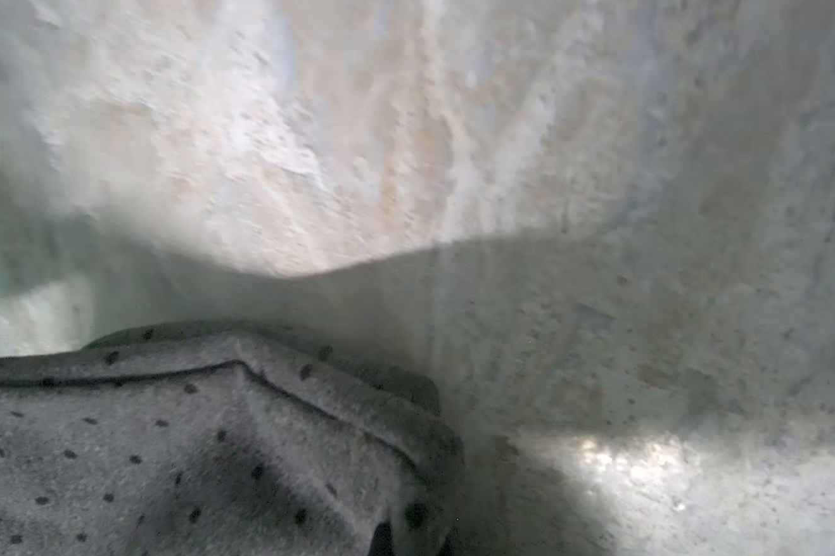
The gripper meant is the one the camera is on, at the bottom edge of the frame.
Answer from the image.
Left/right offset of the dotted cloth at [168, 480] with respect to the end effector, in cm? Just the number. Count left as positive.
8.4
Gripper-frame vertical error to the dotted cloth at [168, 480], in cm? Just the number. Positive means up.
-3.2
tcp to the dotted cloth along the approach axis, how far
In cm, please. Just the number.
4.7
